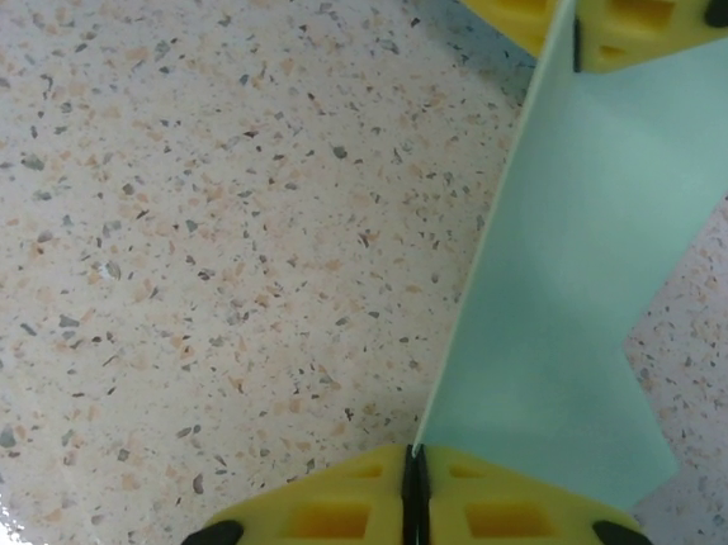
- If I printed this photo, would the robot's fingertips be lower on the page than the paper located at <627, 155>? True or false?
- true
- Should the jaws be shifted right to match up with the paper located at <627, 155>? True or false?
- true
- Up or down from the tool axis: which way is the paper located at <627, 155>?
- up
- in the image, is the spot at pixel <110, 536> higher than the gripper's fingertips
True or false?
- false
